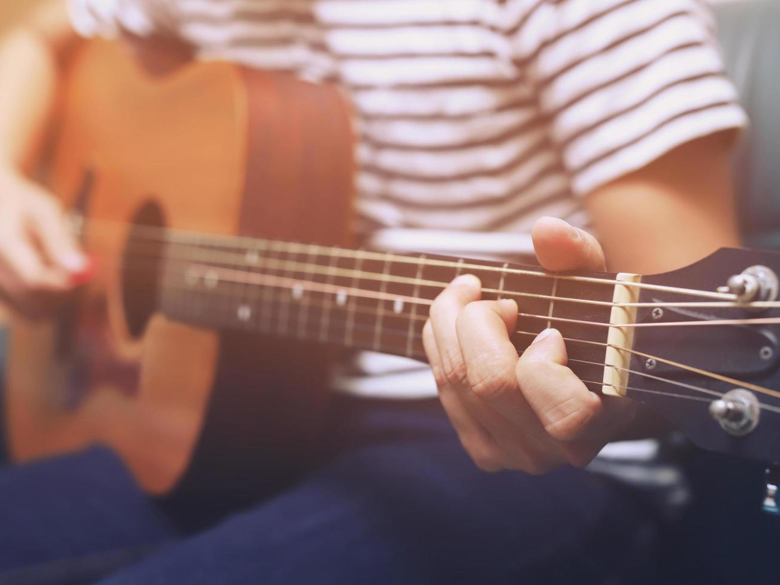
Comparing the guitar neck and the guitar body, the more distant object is the guitar body.
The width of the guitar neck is 5 cm.
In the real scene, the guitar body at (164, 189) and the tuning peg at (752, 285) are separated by 42 cm, point to point.
